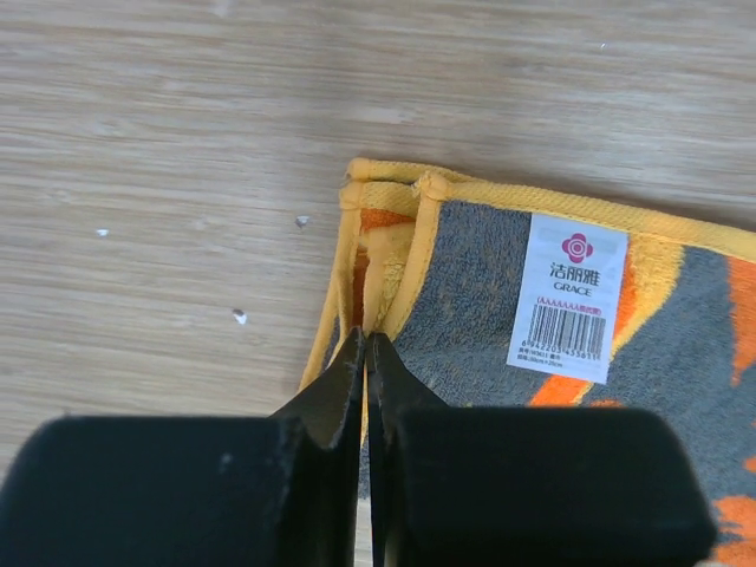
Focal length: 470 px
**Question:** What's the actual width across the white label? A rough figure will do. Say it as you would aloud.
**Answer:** thirty-three millimetres

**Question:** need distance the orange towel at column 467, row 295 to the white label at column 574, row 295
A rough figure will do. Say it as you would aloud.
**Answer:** thirty-six millimetres

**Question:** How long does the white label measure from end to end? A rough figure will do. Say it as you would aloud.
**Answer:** fifty-three millimetres

